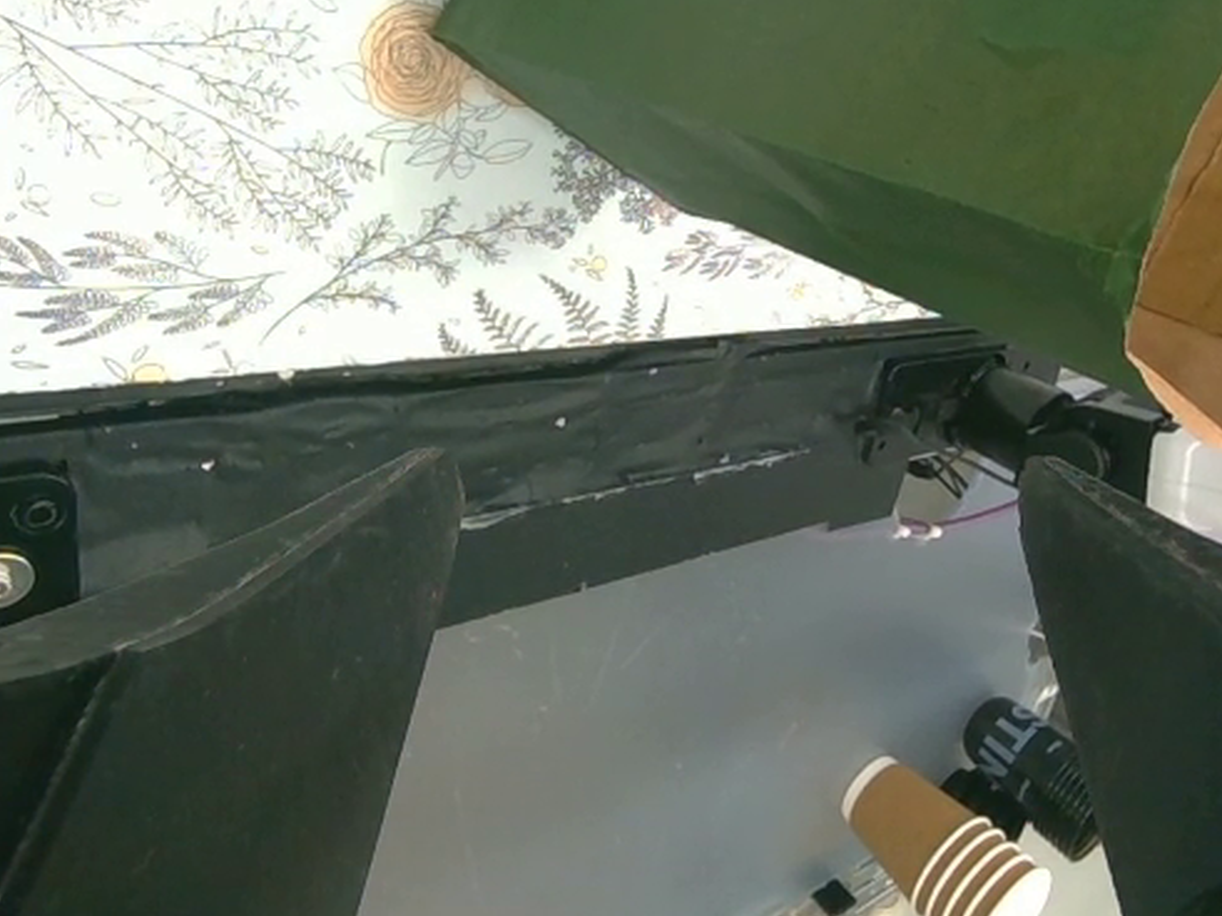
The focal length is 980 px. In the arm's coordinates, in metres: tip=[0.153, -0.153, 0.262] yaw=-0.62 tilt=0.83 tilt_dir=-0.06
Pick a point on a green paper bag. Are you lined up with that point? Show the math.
Green paper bag: pixel (899, 11)
Spot straight below the gripper: (224, 153)
Gap right in the image ≈ 0.079 m
Gap up in the image ≈ 0.056 m
Image right, in the arm's axes = (cos(yaw), sin(yaw)) = (cos(-0.62), sin(-0.62)) = (0.814, -0.581)
Image up, in the arm's axes = (-sin(yaw), cos(yaw)) = (0.581, 0.814)
Move = gap right × image right + gap up × image up = 0.079 × (0.814, -0.581) + 0.056 × (0.581, 0.814) = (0.097, 0.000) m
Target = tip + move = (0.153, -0.153) + (0.097, 0.000) = (0.250, -0.153) m
Length of the move = √(0.097² + 0.000²) = 0.097 m
Lined up (within 0.02 m)? 0.097 ≥ 0.02, so no
